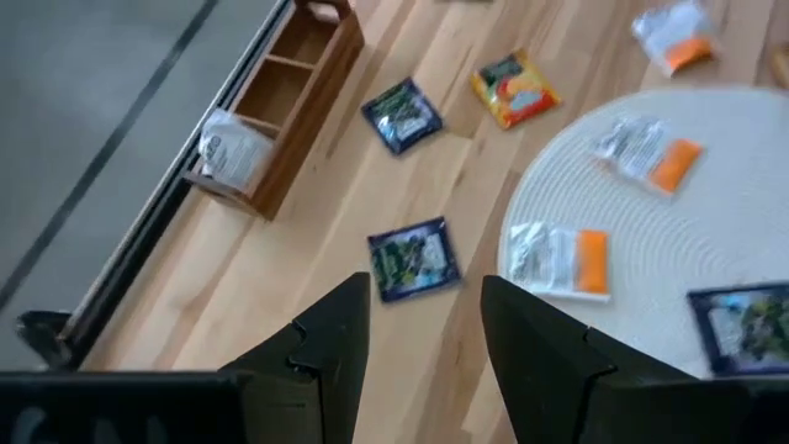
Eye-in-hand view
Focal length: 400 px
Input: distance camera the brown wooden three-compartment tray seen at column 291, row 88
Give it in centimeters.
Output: about 45.4 centimeters
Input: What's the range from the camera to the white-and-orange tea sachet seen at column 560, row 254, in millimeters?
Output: about 343 millimeters
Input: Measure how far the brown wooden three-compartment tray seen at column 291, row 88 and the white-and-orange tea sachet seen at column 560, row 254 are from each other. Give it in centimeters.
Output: about 33.7 centimeters
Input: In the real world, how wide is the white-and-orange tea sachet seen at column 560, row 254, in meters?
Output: about 0.076 meters
